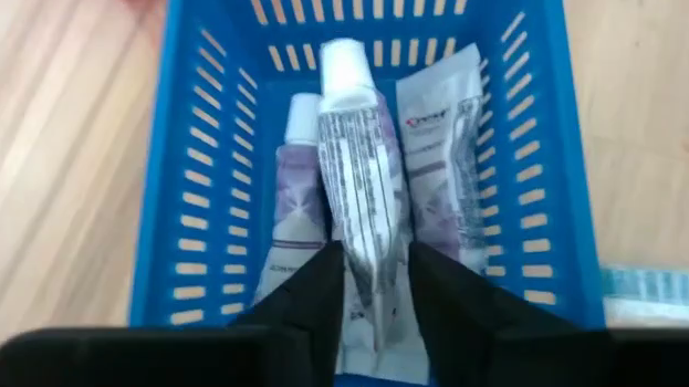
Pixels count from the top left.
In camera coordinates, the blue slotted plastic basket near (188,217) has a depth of 4 in.
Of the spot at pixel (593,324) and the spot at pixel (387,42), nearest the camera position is the spot at pixel (593,324).
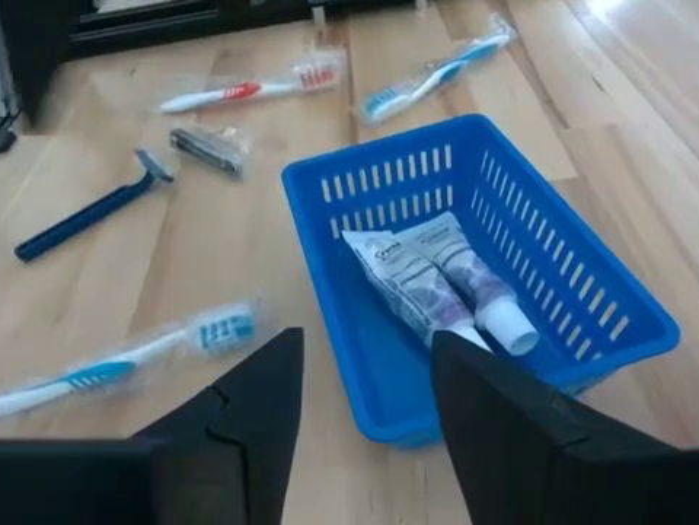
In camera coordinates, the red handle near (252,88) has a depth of 16 in.
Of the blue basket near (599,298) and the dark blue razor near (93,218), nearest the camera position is the blue basket.
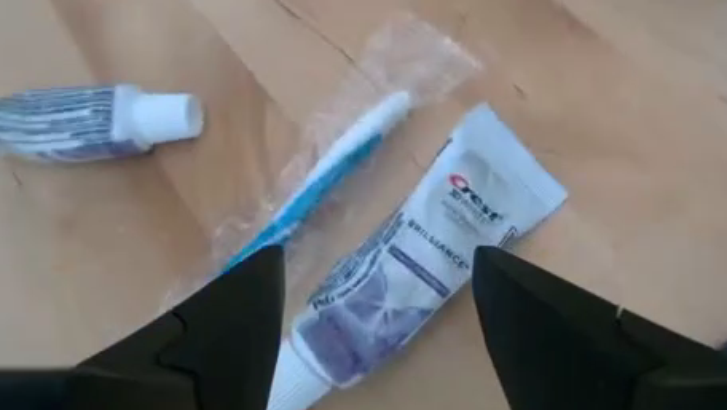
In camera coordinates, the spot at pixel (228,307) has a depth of 3 in.
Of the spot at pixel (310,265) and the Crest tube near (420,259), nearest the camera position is the Crest tube near (420,259).
